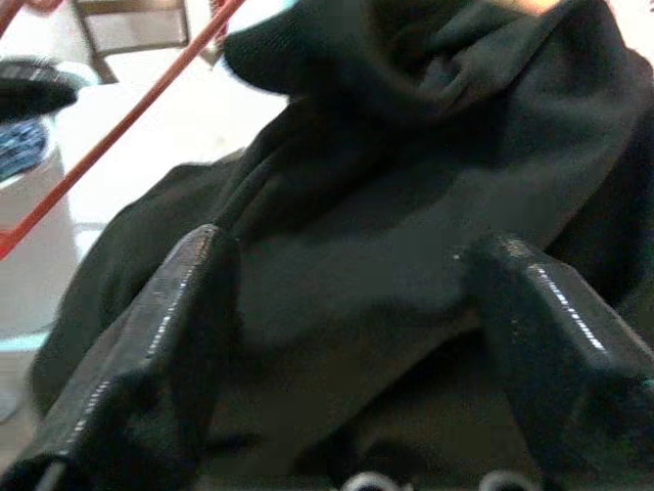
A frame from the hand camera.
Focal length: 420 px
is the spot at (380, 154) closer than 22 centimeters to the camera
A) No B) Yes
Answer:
B
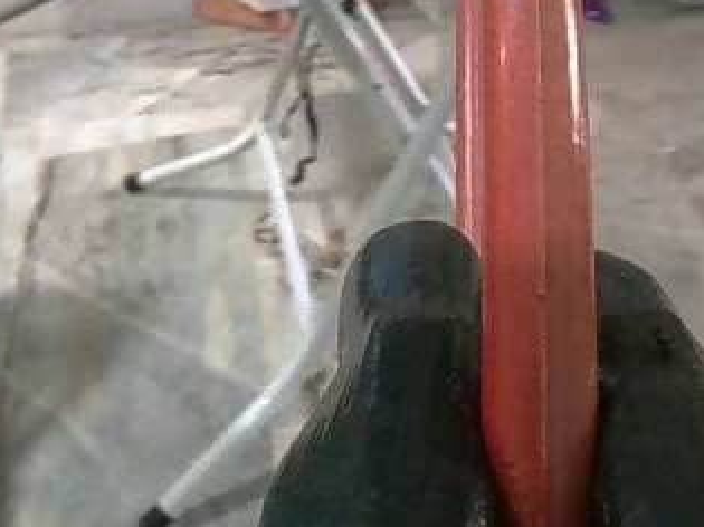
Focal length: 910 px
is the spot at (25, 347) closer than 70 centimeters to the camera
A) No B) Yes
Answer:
A
